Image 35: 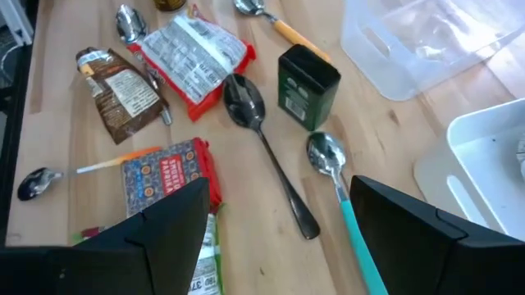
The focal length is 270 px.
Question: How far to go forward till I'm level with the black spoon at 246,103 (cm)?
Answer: 21.0

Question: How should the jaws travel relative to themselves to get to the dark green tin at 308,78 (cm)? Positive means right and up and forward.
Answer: [+3.2, +2.9, +15.2]

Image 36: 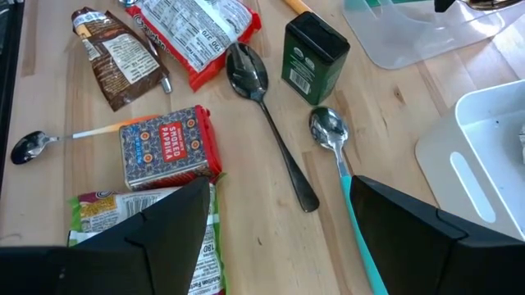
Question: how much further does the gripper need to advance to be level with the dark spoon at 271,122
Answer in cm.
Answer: 19.0

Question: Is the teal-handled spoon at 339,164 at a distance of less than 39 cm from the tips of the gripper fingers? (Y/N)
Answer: Y

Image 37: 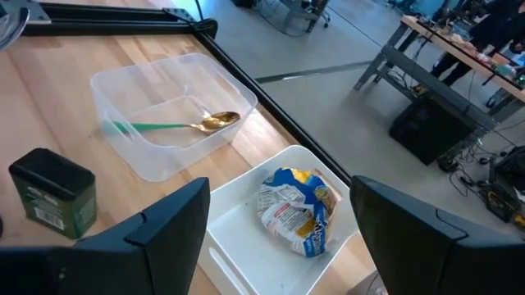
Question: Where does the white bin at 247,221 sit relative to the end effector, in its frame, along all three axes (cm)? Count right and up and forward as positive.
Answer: [-3.0, -16.4, +20.3]

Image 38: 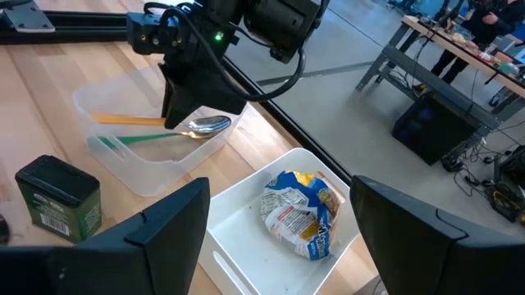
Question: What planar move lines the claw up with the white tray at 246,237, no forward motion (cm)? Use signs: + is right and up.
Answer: [-3.0, -17.5]

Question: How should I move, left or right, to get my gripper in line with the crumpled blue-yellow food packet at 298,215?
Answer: right

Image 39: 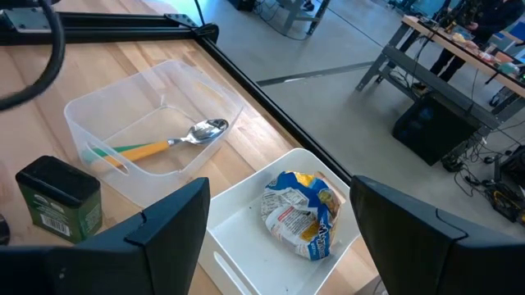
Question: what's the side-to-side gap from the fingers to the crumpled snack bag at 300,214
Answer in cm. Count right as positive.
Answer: +3.4

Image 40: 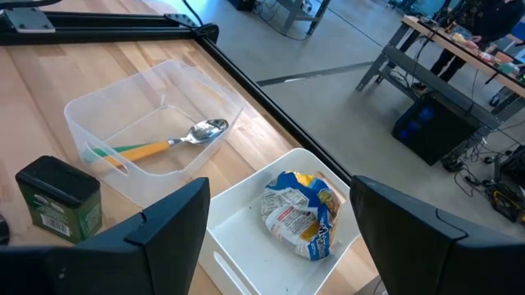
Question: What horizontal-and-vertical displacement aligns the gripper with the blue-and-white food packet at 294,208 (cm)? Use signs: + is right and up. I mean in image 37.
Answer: [+2.9, -12.3]

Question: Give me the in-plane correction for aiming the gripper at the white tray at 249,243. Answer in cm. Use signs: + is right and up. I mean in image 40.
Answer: [-2.7, -18.0]

